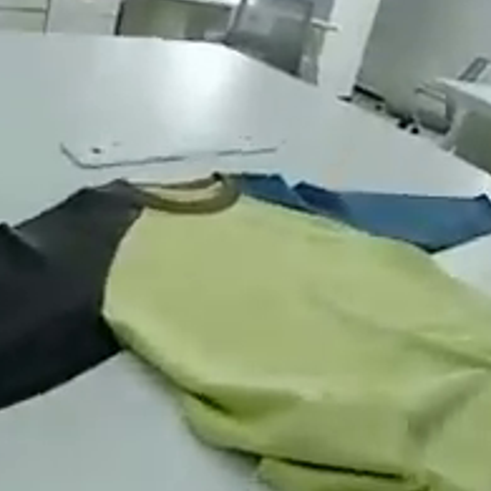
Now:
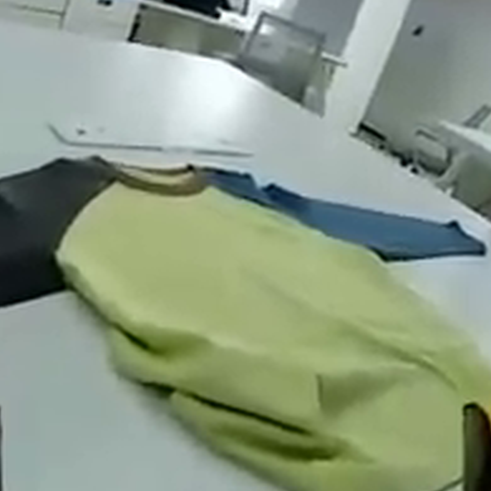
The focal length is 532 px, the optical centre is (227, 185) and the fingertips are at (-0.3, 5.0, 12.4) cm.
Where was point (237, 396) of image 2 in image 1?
[330, 453]
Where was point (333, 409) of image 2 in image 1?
[419, 441]
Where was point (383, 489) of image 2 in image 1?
out of view
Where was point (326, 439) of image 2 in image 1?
[419, 479]
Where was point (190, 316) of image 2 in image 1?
[258, 361]
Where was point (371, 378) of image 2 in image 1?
[447, 396]
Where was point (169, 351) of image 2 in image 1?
[248, 410]
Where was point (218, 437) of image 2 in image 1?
out of view
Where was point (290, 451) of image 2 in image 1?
out of view
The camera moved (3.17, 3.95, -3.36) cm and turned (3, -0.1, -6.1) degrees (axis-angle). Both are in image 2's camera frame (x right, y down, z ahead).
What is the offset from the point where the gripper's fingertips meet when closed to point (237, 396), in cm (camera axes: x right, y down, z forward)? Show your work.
Same point in image 1: (330, 453)
Lens distortion: too large to triangulate
Depth by eye ≈ 26.2 cm
Right of the camera ≈ 0.6 cm
Down from the camera ≈ 11.0 cm
From the fingertips = (right, down, depth) − fingertips = (0.6, 11.0, 26.2) − (-0.3, 5.0, 12.4) = (0.9, 6.0, 13.8) cm
If I closed now, would that point be between the fingertips? no
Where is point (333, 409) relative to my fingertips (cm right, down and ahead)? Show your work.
Same point in image 1: (419, 441)
Lens distortion: too large to triangulate
Depth by eye ≈ 29.0 cm
Right of the camera ≈ 6.3 cm
Down from the camera ≈ 13.2 cm
From the fingertips = (right, down, depth) − fingertips = (6.3, 13.2, 29.0) − (-0.3, 5.0, 12.4) = (6.6, 8.2, 16.6) cm
If I closed now, would that point be between the fingertips? no
